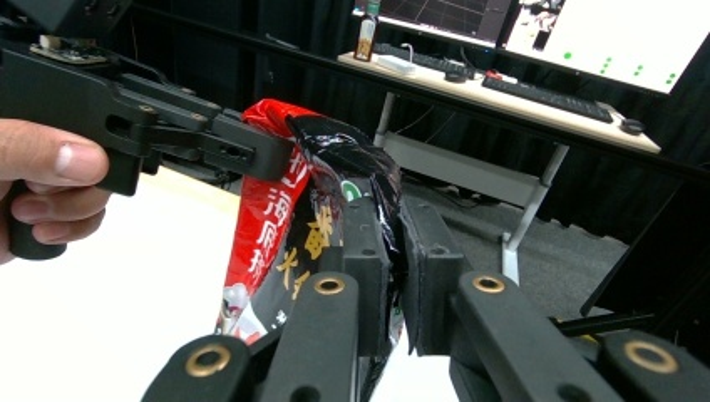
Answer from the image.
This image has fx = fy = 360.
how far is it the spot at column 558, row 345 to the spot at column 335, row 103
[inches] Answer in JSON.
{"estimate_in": 83.4}
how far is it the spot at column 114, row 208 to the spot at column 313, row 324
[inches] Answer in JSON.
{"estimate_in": 19.0}
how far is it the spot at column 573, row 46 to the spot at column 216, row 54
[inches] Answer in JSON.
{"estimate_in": 53.5}
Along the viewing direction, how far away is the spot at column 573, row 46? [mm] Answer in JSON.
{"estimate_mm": 1304}
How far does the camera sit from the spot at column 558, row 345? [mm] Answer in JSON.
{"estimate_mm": 55}
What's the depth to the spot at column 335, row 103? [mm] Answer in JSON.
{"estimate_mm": 2084}
